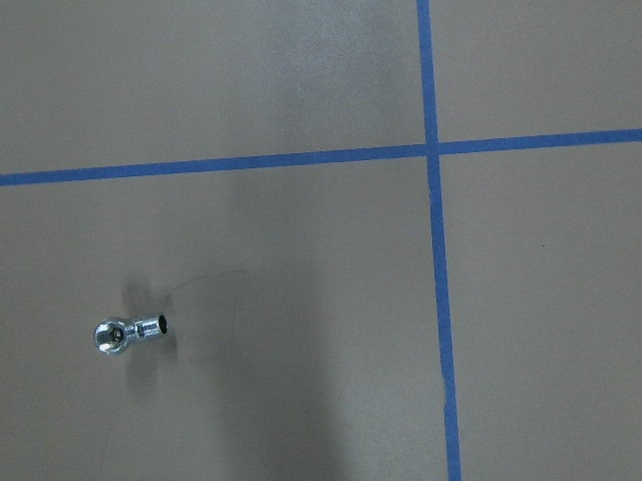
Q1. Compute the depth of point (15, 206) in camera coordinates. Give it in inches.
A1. Approximately 15.7 in

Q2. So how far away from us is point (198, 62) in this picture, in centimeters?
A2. Approximately 39.9 cm

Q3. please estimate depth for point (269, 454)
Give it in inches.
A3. Approximately 14.9 in

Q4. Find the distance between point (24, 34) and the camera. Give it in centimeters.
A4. Approximately 40.7 cm

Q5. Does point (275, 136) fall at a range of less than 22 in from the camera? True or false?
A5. True

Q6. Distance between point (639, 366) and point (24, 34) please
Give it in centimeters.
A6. Approximately 59.1 cm

